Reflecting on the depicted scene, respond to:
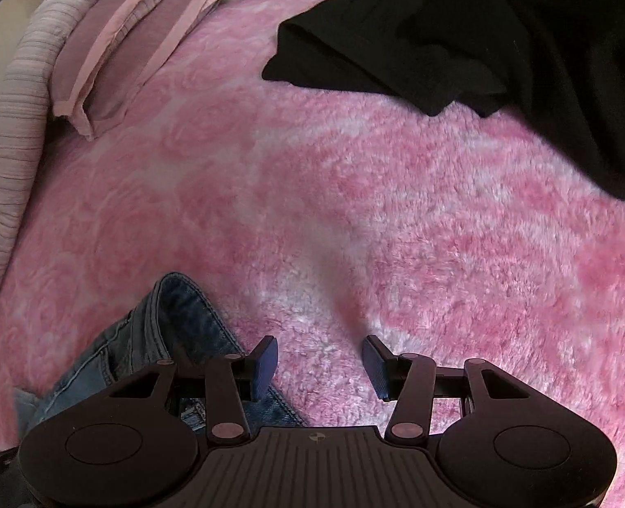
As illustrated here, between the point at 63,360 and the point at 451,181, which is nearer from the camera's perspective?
the point at 451,181

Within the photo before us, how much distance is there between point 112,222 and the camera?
268 mm

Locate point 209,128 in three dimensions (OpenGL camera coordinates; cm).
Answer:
(-10.3, 12.6, -27.7)

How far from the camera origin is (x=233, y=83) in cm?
30.2

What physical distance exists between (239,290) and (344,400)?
3.74 inches

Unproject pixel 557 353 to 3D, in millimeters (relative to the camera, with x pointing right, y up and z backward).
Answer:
(130, -51, -118)

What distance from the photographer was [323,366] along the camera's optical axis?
16.0 centimetres

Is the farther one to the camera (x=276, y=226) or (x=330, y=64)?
(x=330, y=64)

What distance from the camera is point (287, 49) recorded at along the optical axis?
270 mm

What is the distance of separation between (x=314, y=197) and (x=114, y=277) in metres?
0.192

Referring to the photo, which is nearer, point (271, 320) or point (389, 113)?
point (271, 320)

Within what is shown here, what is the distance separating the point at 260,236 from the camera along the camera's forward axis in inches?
8.10

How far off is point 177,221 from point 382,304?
177 millimetres

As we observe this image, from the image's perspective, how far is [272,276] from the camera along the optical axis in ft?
0.628

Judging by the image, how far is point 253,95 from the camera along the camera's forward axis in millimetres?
280

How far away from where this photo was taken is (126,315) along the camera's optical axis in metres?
0.210

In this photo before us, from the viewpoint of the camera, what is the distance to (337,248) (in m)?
0.185

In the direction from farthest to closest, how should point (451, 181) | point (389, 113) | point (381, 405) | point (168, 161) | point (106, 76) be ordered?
point (106, 76) > point (168, 161) > point (389, 113) > point (451, 181) > point (381, 405)

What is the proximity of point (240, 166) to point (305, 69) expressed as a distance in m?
0.120

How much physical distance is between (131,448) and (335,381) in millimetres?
125

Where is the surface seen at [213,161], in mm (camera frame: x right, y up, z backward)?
(-87, 82, -254)

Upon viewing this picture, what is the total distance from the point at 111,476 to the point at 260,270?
0.163 meters

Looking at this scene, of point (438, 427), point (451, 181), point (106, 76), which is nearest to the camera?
point (438, 427)
